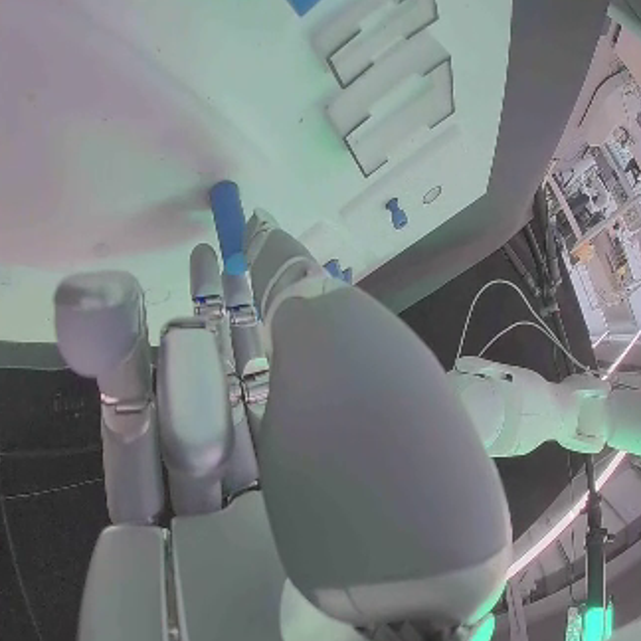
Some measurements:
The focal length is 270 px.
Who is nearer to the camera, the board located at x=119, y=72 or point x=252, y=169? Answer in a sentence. The nearer to the camera, of the board located at x=119, y=72 and point x=252, y=169, is the board located at x=119, y=72.
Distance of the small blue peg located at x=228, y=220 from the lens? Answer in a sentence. The camera is separated from the small blue peg located at x=228, y=220 by 4.8 inches.
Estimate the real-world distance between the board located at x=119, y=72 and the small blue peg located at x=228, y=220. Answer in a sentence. Taking depth into account, the board located at x=119, y=72 and the small blue peg located at x=228, y=220 are 2.9 inches apart.
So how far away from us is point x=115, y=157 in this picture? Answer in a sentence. Point x=115, y=157 lies at roughly 3.7 inches from the camera.
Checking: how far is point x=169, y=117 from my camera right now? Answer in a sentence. The camera's distance to point x=169, y=117 comes out to 3.7 inches.
